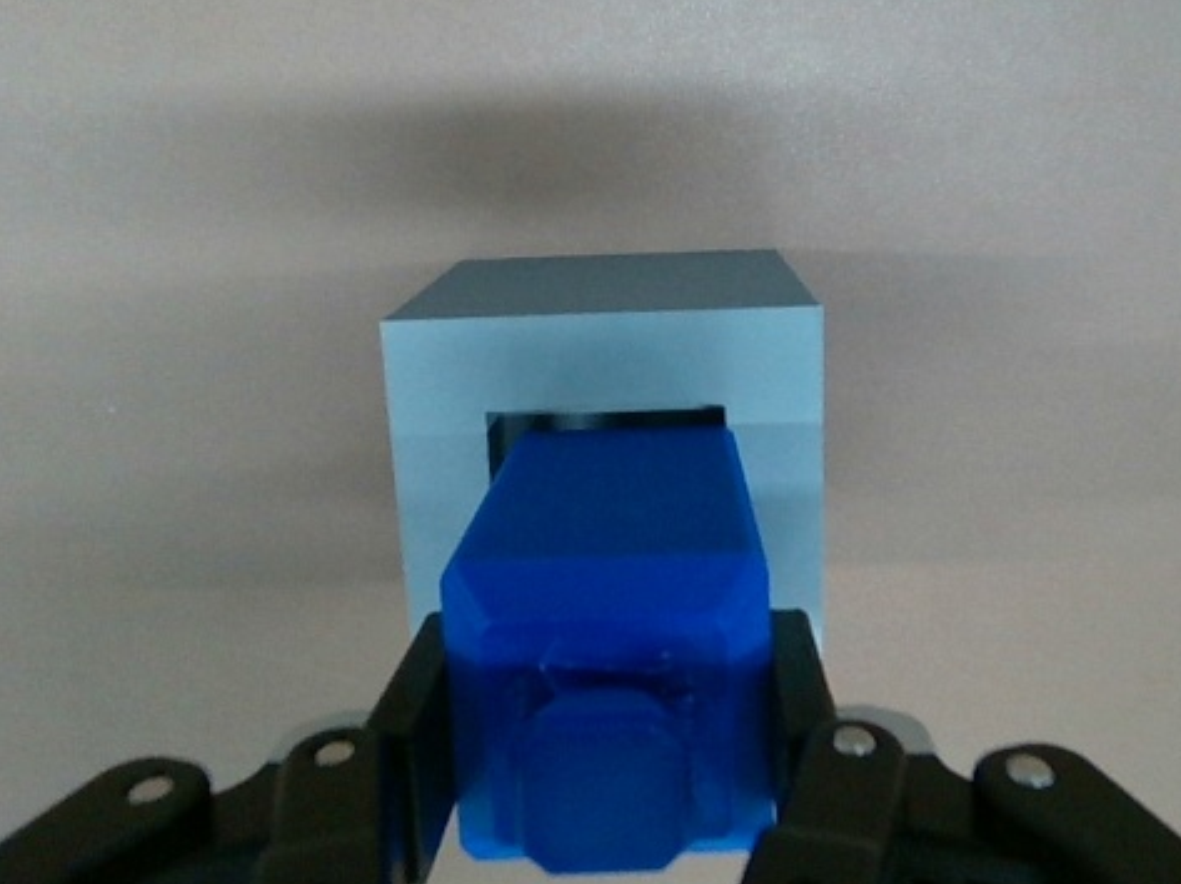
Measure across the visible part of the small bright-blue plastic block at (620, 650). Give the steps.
Physical span ≈ 4.3 cm
Endpoints: (450, 657), (769, 644)
Span in pixels = √((769 − 450)² + (657 − 644)²) = 319 px
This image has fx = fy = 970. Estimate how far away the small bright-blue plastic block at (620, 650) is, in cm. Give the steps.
Distance = focal length × physical span / span in pixels = 970 × 4.3 / 319 = 13.1 cm
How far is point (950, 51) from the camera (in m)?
0.26
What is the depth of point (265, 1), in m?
0.26
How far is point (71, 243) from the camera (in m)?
0.27
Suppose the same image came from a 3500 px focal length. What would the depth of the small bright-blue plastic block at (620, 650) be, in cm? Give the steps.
Distance = focal length × physical span / span in pixels = 3500 × 4.3 / 319 = 47.2 cm
